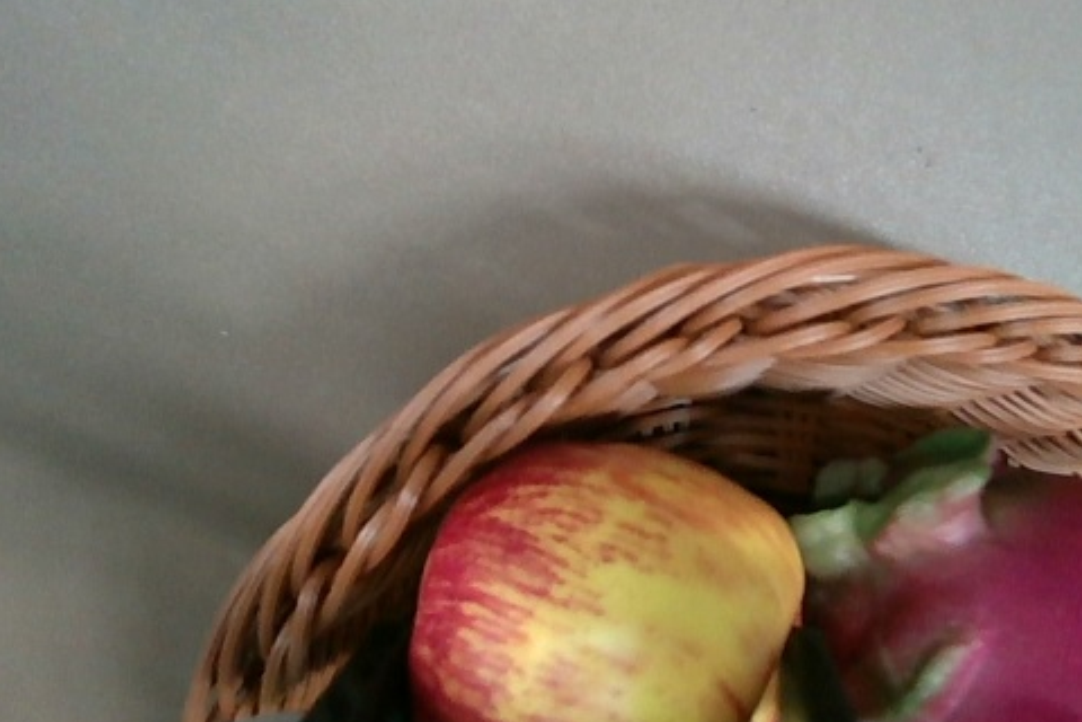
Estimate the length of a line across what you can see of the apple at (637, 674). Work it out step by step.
Actual size ≈ 5.9 cm
Opposite edges: (415, 629), (775, 703)
Apparent size = sqrt((775 - 415)^2 + (703 - 629)^2) = 368 px
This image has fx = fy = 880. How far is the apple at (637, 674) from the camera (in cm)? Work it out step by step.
Distance from the camera = focal length * actual size / apparent size = 880 * 5.9 / 368 = 14.1 cm
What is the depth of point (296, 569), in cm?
14.2
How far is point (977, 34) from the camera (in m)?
0.204
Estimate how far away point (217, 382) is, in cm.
19.9
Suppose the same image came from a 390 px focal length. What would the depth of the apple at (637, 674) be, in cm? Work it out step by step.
Distance from the camera = focal length * actual size / apparent size = 390 * 5.9 / 368 = 6.3 cm
